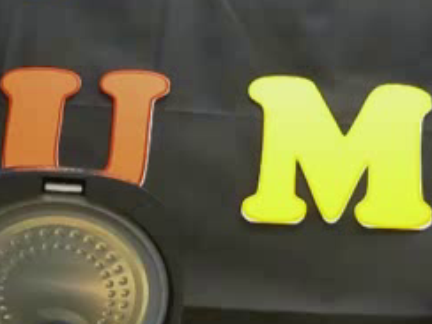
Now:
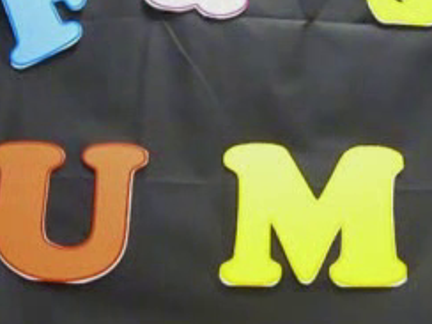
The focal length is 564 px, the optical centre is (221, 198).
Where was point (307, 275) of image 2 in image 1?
[332, 214]
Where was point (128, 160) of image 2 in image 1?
[148, 88]
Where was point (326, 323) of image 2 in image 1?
[350, 264]
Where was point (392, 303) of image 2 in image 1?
[416, 246]
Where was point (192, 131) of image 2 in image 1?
[215, 61]
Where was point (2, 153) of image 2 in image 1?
[14, 79]
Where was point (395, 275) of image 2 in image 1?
[421, 218]
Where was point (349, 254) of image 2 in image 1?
[375, 194]
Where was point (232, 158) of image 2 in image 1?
[258, 90]
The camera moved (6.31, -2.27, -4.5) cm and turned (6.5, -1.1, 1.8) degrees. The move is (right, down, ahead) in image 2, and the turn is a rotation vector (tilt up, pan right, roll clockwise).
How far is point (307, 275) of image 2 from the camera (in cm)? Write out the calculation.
Same point in image 1: (332, 214)
Lens distortion: too large to triangulate
Depth ~ 106.4 cm
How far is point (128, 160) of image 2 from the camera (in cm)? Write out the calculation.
Same point in image 1: (148, 88)
Lens distortion: too large to triangulate
Depth ~ 111.9 cm
